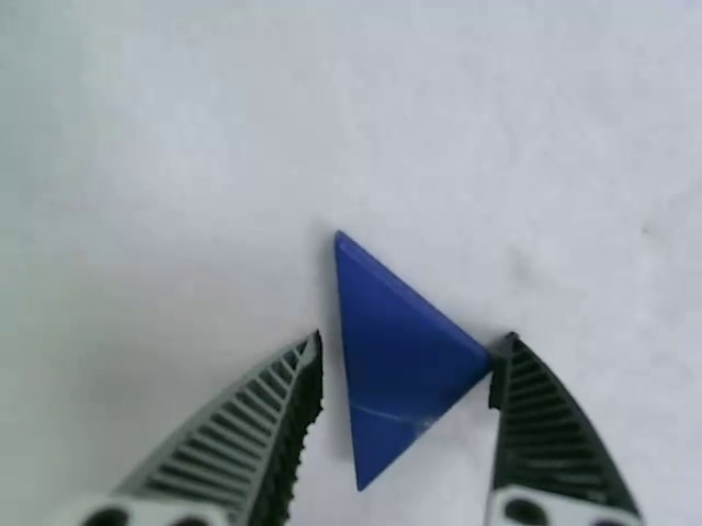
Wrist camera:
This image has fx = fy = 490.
depth from camera for pixel 404,58
[m] Tell me briefly.
Looks like 0.096 m.
Distance to pixel 420,486 exceeds distance to pixel 231,479 by how much? [m] Tell me briefly.
0.043 m more distance.
What's the depth of pixel 133,58 in this frame? [m] Tell me briefly.
Looks like 0.100 m.
In the actual world, pixel 420,486 is how far from pixel 404,58? [m] Tell me briefly.
Close to 0.102 m.
Find out if pixel 139,500 is farther than 0.048 m from the camera
Yes
